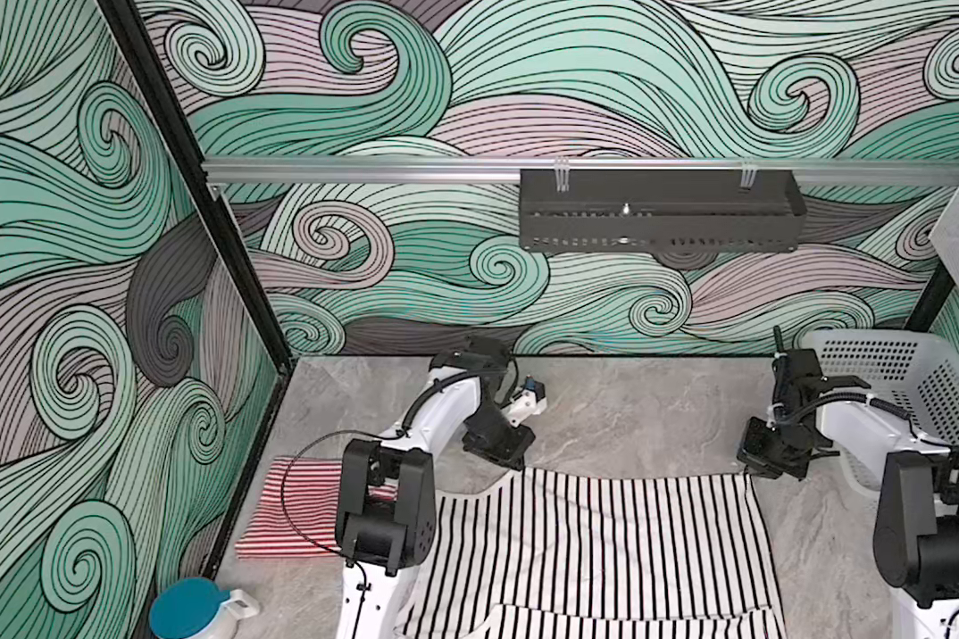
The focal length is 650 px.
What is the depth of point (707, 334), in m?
1.242
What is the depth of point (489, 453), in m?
0.982
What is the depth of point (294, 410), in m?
1.155
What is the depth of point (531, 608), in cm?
91.3
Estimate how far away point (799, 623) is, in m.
0.905
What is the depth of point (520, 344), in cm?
125.2
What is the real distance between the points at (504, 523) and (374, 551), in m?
0.338
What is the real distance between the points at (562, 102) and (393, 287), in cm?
45.2
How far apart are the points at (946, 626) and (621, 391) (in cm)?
68.3
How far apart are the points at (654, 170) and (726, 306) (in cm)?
33.0
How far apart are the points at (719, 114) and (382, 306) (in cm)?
63.6
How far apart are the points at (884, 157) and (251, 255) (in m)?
1.019
